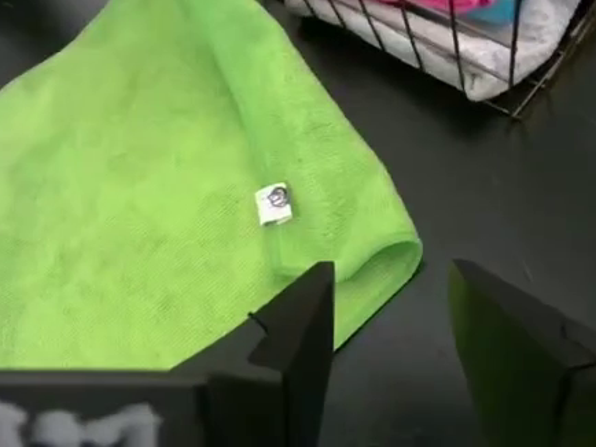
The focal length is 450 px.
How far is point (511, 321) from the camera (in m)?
0.07
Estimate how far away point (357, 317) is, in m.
0.21
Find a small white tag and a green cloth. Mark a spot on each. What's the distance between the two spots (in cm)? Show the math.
Small white tag: pixel (271, 198), depth: about 23.3 cm
Green cloth: pixel (94, 257), depth: about 24.9 cm
Difference across the image: about 10.8 cm
Depth difference = 24.9 - 23.3 = 1.6 cm
Total distance = sqrt(difference across the image^2 + depth difference^2) = sqrt(10.8^2 + 1.6^2) = 10.9 cm
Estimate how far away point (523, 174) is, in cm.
22.7
